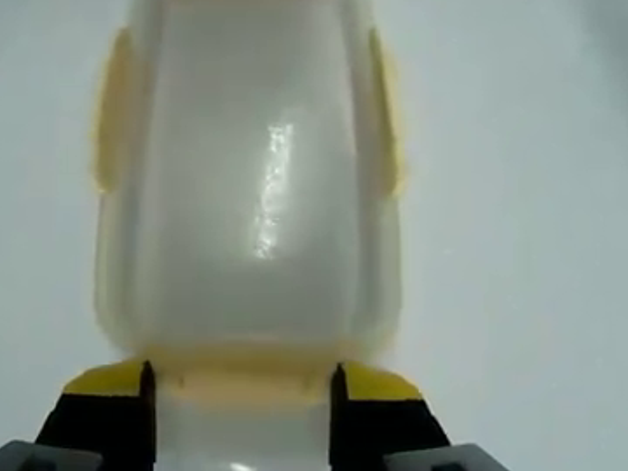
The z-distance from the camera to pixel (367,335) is 137 mm.
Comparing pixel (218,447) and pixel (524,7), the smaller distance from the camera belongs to pixel (218,447).
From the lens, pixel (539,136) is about 167 mm away.
